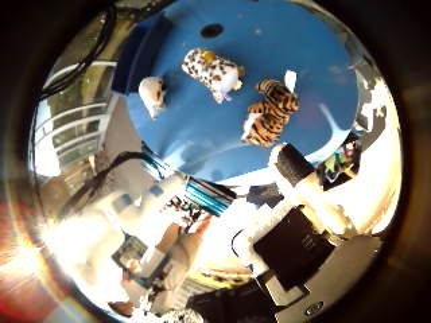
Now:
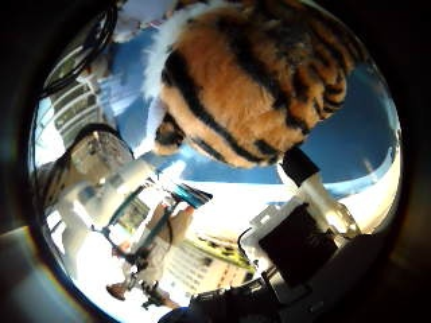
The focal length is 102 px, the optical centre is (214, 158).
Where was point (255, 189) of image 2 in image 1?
[266, 171]
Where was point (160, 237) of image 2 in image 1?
[175, 259]
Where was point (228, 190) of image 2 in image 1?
[253, 177]
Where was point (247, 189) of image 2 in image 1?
[262, 172]
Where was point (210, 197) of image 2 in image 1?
[234, 198]
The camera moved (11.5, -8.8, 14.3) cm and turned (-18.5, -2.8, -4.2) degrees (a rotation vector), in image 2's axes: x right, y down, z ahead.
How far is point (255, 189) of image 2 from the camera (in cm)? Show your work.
In image 1: (266, 171)
Lens distortion: small
Corrected for the turn = (266, 171) rotated by (18.5, 2.8, 4.2) degrees = (273, 142)
Disparity in y = 142 − 189 = -47 px
Pixels from centre = 142 − 158 = -16 px
Depth = (focal length × move down − pixels from centre × move ahead) / disparity = (102 × (-8.8) − (-16) × 14.3) / (-47) = (-897.6 − (-228.8)) / (-47) = -668.8 / (-47) = 14.2 cm
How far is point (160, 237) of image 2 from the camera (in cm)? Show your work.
In image 1: (175, 259)
Lens distortion: too large to triangulate
Estimated depth ≈ 64.3 cm
